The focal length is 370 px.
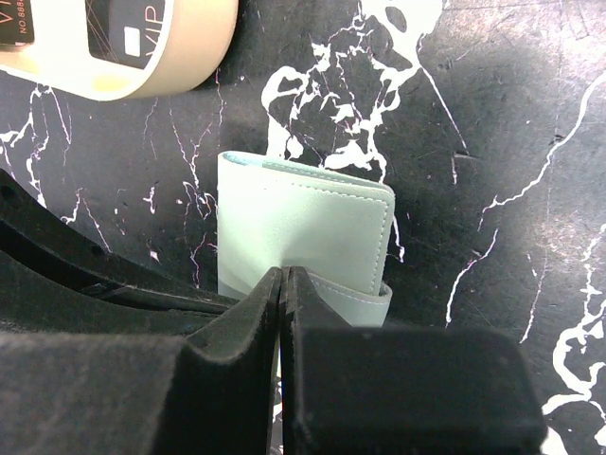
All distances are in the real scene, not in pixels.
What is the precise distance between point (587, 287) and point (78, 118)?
0.810 feet

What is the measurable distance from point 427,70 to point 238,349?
0.109 meters

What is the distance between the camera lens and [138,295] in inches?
5.14

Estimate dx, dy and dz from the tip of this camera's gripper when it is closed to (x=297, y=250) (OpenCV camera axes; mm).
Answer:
(6, -9, 2)

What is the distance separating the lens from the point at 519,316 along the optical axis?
14.0 centimetres

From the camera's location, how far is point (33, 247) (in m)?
0.107

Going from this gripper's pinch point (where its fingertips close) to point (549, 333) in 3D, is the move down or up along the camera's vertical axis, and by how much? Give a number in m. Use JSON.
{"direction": "down", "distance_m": 0.021}

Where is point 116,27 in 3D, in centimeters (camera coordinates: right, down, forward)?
(-8.3, -9.1, 16.4)

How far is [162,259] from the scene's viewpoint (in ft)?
0.697

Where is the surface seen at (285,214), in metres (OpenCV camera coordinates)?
(-0.007, -0.006, 0.148)

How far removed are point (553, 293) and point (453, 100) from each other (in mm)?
77

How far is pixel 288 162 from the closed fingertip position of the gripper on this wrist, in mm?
46

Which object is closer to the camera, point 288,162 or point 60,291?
point 60,291

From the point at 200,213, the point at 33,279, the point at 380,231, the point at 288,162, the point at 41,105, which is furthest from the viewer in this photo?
the point at 41,105

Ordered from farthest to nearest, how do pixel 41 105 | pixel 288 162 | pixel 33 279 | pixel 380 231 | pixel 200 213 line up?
pixel 41 105
pixel 200 213
pixel 288 162
pixel 380 231
pixel 33 279

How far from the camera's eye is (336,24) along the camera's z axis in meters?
0.131

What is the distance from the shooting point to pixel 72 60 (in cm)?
18.0

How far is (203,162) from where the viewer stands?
6.95 inches

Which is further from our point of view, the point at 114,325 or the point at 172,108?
the point at 172,108

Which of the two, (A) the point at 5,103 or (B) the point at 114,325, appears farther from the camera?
(A) the point at 5,103

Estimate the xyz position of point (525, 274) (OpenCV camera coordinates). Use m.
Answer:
(0.081, 0.016, 0.134)

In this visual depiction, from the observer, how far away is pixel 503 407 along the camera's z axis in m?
0.030

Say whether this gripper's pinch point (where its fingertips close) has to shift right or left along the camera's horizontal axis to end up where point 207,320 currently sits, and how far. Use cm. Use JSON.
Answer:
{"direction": "left", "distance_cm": 2.9}

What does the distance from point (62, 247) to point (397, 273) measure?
12.2 centimetres

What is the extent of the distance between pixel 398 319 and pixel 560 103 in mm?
100

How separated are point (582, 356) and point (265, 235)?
0.421 ft

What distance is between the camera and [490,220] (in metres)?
0.133
